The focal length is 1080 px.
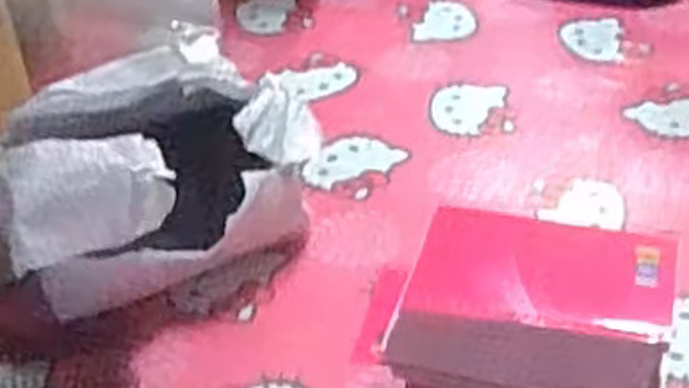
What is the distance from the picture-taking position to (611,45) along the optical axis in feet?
3.233

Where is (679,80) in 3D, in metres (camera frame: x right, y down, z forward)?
(0.292, -0.099, 0.933)

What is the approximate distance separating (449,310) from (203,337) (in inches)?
9.12

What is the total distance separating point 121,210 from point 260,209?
103mm

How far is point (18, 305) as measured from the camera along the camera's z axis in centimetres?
79.2

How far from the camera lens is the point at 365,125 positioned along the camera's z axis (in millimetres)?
910

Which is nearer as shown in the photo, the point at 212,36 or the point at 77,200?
the point at 77,200

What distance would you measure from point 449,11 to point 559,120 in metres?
0.219

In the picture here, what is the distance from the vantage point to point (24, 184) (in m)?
0.672

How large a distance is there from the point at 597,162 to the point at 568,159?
2.2 cm

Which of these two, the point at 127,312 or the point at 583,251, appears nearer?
the point at 583,251

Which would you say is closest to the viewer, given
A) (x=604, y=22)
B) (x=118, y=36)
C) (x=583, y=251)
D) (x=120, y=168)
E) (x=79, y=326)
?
(x=583, y=251)

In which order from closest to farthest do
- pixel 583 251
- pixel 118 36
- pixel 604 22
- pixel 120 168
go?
pixel 583 251
pixel 120 168
pixel 118 36
pixel 604 22

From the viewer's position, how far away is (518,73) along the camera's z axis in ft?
3.141

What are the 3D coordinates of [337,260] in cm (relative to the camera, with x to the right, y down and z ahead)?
(-0.5, 4.7, 76.1)

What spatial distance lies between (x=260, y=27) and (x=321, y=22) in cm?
6.0

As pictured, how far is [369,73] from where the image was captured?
0.983 metres

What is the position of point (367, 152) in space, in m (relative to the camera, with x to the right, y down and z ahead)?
(0.019, -0.034, 0.877)

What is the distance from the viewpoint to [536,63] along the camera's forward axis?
97.0 cm

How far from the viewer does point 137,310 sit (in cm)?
74.3

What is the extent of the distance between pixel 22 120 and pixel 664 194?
46.4 cm

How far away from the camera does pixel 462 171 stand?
0.846 metres

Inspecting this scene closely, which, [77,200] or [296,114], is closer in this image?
[77,200]
